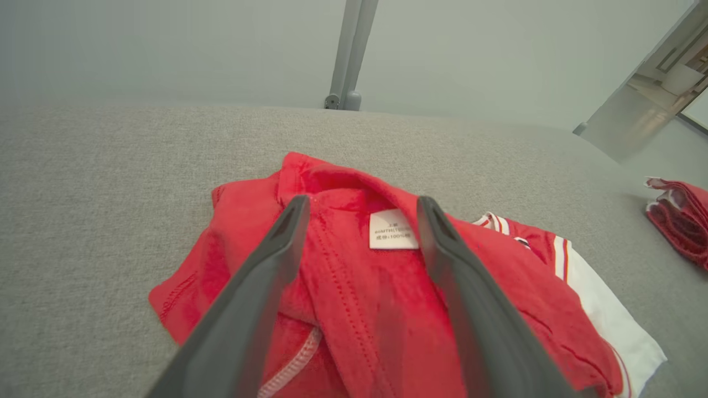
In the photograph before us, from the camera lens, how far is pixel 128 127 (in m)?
0.25

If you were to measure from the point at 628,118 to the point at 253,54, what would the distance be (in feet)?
11.03

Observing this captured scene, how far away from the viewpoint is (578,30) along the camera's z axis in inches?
27.48

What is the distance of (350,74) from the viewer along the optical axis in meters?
0.64

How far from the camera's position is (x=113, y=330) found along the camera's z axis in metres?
0.14

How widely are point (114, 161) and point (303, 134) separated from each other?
0.17 metres

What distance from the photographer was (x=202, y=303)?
144 millimetres

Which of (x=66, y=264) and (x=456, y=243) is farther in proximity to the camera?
(x=66, y=264)

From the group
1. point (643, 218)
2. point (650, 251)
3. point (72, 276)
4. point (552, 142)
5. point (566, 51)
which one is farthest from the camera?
point (566, 51)

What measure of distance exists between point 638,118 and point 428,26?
10.571 ft

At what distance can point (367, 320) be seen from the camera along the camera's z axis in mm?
117

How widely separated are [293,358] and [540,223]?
0.29 metres

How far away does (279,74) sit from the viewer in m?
0.58

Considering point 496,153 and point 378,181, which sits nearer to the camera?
point 378,181

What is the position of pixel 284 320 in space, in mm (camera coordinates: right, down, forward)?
(-31, 58, 120)

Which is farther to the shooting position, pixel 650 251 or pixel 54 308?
pixel 650 251

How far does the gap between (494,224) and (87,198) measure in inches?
12.94

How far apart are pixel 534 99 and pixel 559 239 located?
77.6 cm

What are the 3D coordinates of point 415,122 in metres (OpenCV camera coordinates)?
(0.091, -0.100, 0.398)

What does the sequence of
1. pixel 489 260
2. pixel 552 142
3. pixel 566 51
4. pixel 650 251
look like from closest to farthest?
pixel 489 260
pixel 650 251
pixel 552 142
pixel 566 51

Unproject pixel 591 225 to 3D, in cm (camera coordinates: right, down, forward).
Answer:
(28.5, 4.2, 31.6)

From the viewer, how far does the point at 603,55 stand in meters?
0.78

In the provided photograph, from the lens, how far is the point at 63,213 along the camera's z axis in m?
0.18
